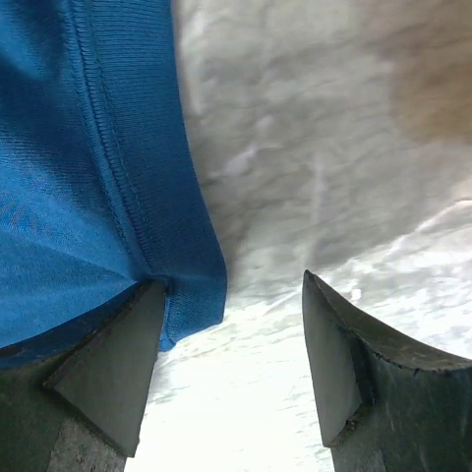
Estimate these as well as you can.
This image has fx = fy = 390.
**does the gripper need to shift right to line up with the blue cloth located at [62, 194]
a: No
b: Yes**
a

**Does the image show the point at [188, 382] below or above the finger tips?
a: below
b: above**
a

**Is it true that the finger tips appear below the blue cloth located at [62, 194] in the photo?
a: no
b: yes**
b

